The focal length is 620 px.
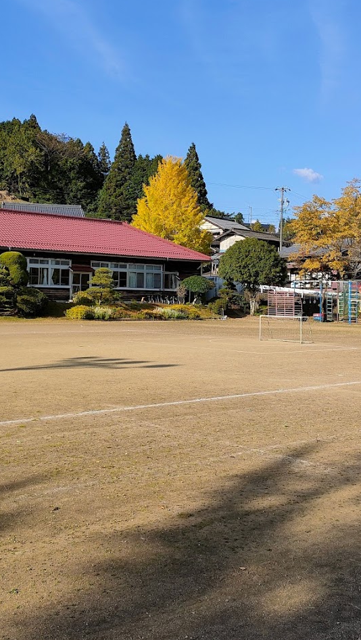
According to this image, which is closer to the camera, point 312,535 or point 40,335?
point 312,535

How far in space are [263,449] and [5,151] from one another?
77903 millimetres

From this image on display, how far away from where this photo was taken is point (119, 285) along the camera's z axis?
35175 mm

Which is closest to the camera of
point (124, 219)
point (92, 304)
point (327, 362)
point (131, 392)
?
point (131, 392)

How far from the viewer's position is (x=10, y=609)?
9.41ft

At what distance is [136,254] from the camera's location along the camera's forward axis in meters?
34.6

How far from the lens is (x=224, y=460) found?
206 inches

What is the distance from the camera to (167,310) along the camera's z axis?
31157mm

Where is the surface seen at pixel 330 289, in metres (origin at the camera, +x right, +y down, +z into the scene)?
(9.98, -2.04, 41.44)

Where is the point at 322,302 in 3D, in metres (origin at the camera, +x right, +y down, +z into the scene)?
(7.93, -1.03, 34.88)

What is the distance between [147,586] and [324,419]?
425 centimetres

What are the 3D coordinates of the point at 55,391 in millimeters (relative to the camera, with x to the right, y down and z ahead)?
(-1668, 946, 8382)

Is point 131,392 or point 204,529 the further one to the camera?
point 131,392

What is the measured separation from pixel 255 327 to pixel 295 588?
2595cm

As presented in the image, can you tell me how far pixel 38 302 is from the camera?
2826 centimetres

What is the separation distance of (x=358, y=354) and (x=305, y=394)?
7.51 m

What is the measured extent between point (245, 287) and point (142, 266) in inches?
255

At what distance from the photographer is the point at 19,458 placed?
5086 millimetres

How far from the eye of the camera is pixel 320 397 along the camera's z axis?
8381mm

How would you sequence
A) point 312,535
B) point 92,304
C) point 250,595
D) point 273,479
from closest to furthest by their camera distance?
point 250,595 → point 312,535 → point 273,479 → point 92,304

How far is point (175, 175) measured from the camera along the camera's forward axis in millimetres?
44509

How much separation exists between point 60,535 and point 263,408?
420 cm

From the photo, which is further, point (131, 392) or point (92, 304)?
point (92, 304)
